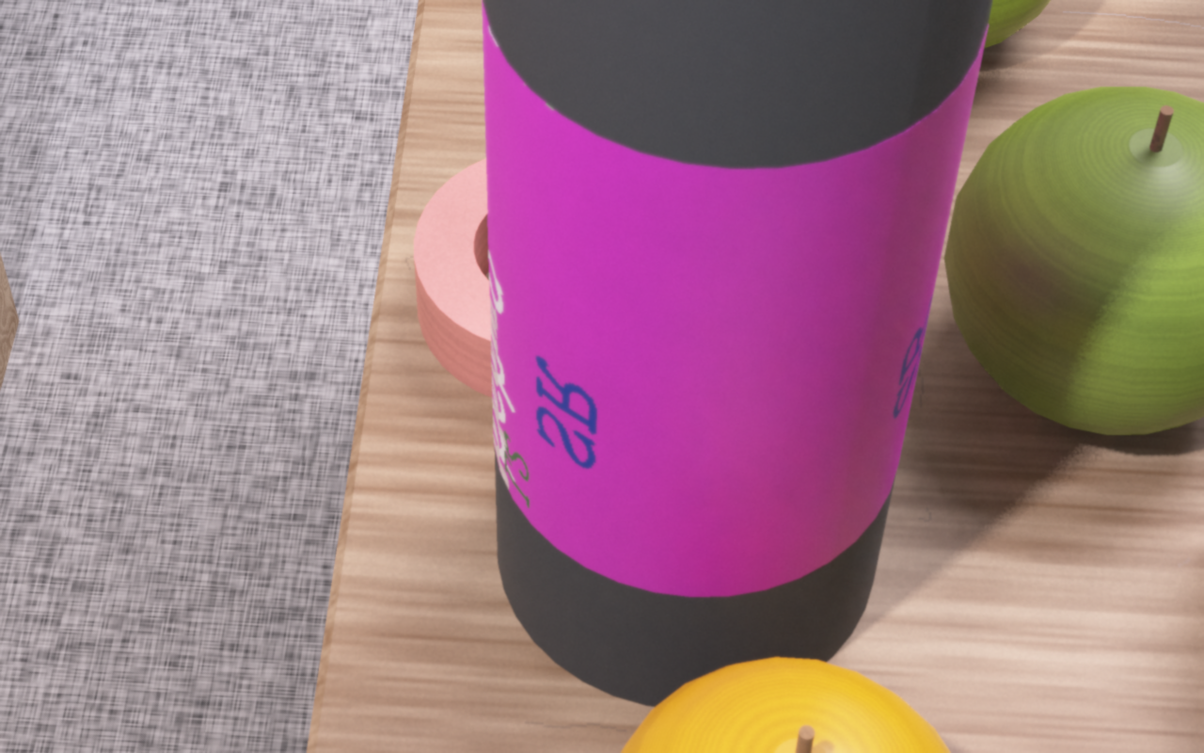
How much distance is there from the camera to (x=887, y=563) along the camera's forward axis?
467mm

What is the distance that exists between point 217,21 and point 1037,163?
1.117 meters

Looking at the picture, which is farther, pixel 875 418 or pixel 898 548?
pixel 898 548

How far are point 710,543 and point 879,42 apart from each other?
0.379 feet

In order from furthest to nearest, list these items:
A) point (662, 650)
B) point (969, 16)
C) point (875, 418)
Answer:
1. point (662, 650)
2. point (875, 418)
3. point (969, 16)

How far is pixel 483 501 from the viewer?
47.4 centimetres

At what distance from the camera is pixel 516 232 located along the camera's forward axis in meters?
0.365

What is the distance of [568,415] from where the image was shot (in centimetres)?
38.6

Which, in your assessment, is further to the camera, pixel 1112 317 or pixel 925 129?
pixel 1112 317

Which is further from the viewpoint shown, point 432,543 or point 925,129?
point 432,543

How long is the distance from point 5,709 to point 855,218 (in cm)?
93.5

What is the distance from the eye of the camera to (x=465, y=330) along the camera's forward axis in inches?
18.81

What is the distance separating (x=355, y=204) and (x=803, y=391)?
105.8 centimetres

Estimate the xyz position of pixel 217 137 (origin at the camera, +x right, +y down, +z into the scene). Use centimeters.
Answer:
(-23.7, -14.7, 143.9)

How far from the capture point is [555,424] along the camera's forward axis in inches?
15.39

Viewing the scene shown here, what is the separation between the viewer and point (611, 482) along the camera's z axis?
0.393m

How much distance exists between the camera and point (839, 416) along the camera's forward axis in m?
0.382

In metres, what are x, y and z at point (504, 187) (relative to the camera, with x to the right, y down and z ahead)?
(-0.015, -0.029, 0.362)

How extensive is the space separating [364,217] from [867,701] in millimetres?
1045

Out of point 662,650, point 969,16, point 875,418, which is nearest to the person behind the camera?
point 969,16

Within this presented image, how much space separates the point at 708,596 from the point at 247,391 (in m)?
0.932

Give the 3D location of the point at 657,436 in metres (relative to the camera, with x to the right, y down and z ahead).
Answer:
(0.009, 0.010, 0.378)

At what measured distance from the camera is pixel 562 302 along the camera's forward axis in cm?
36.5
